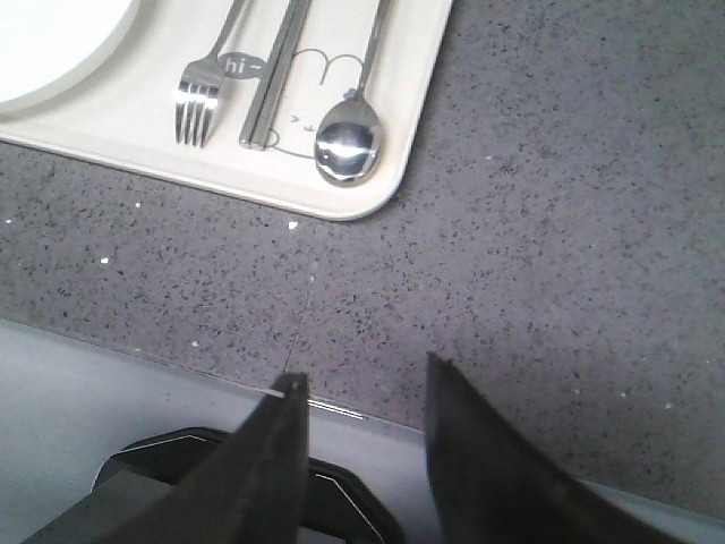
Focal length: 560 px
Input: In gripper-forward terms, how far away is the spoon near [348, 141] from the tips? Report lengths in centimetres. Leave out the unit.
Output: 20.8
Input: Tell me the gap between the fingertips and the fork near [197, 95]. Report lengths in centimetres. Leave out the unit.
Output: 25.9
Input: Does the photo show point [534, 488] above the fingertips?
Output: no
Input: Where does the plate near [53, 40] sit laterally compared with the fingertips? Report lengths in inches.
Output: 7.6 to the left
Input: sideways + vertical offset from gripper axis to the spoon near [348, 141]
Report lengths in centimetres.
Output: 1.0 to the left, 2.5 up
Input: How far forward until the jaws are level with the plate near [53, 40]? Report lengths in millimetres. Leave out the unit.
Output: 273
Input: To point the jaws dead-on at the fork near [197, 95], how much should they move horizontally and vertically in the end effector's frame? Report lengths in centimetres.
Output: 9.7 to the left, 4.6 up
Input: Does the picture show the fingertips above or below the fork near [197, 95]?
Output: below
